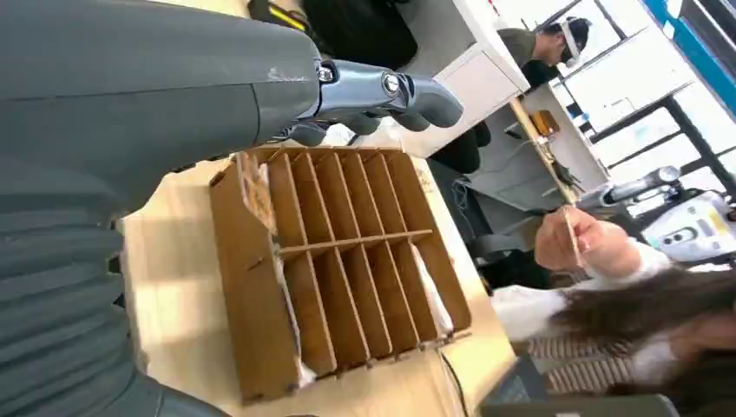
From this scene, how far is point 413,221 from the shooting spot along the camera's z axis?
0.405 meters

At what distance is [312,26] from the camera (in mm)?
737

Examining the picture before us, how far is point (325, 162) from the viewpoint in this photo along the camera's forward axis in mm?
387

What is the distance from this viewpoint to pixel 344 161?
1.313ft
